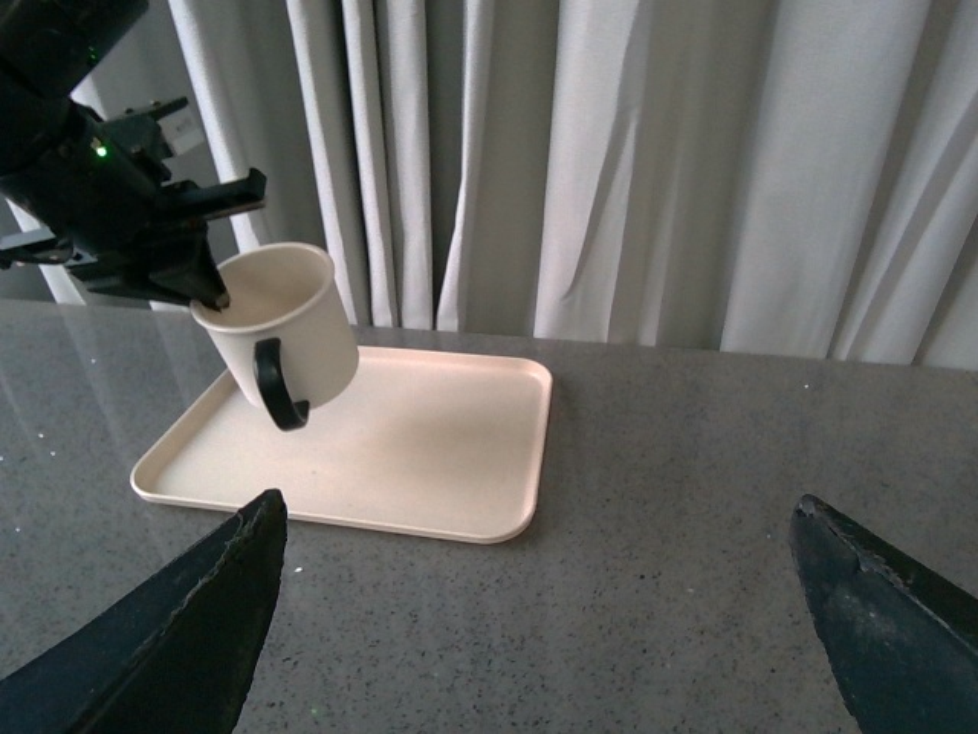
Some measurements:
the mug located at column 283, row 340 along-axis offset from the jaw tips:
26 cm
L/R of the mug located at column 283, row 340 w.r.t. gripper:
left
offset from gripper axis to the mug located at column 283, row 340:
14 cm left, 10 cm down
